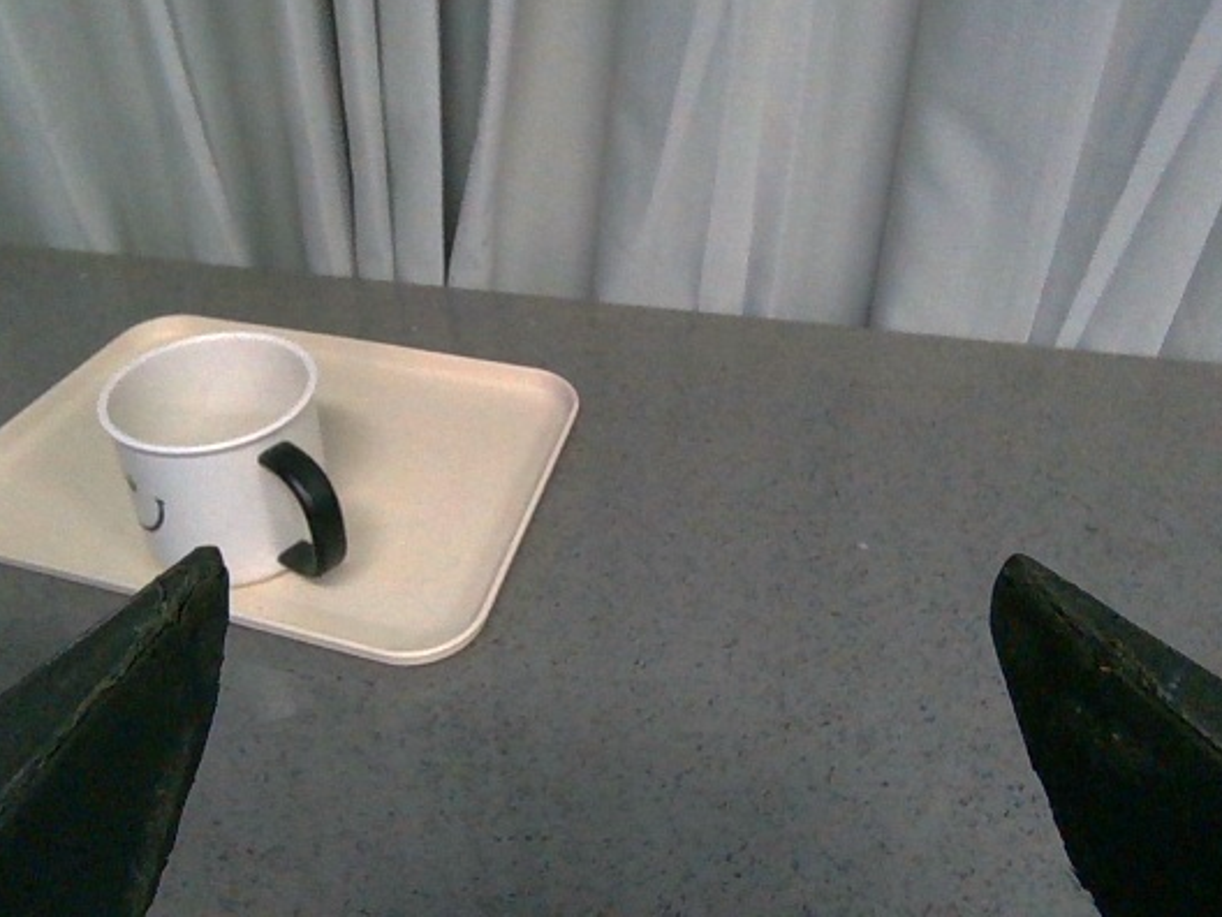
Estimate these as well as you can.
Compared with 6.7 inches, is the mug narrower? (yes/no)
Yes.
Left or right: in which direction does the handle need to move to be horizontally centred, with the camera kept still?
right
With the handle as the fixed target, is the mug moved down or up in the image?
down
